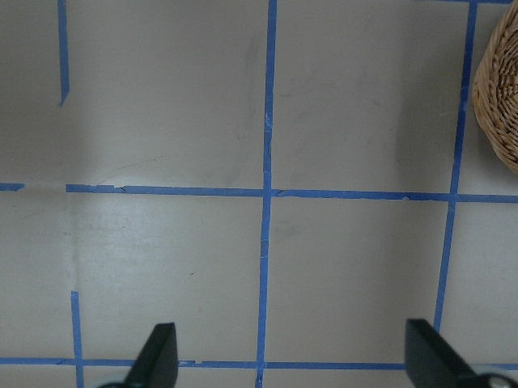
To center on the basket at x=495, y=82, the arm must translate right.
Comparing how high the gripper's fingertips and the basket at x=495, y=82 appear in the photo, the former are lower.
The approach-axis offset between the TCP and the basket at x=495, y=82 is 9.4 in.
